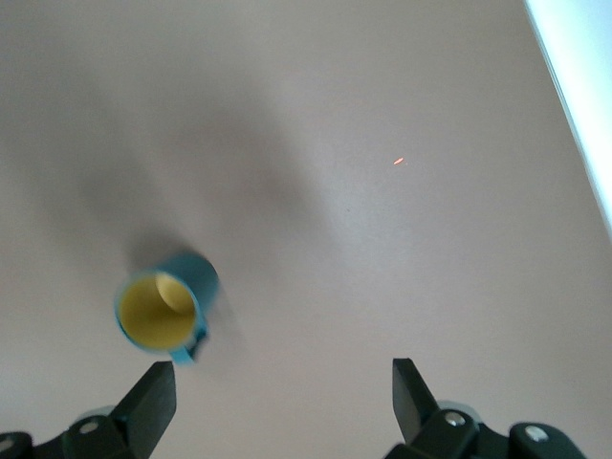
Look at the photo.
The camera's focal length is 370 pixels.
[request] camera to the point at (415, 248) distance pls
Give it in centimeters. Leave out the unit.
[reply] 43.1
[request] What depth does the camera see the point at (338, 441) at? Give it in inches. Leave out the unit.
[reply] 18.4
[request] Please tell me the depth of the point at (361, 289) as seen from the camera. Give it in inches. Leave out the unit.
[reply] 17.3
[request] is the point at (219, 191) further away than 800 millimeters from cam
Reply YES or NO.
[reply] NO
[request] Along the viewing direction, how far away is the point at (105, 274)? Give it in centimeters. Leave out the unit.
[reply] 43.9
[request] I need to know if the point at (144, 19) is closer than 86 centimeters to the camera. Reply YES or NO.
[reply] YES
